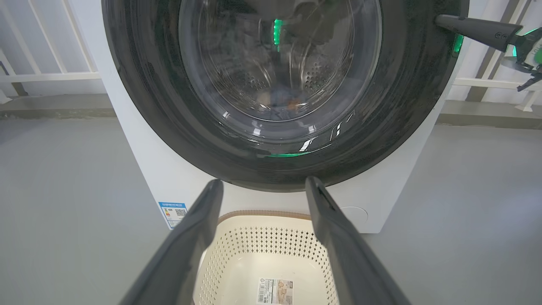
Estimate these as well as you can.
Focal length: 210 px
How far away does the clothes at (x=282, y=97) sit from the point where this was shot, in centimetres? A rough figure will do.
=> It's roughly 36 cm from the lens.
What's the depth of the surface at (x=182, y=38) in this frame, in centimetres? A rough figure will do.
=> Somewhere near 30 cm.
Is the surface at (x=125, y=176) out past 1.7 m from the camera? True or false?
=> False.
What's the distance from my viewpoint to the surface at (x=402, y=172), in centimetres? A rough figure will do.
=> About 41 cm.
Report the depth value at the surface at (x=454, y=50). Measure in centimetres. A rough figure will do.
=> Its depth is about 25 cm.
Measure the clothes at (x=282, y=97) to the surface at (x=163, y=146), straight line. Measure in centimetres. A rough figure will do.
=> They're about 25 cm apart.
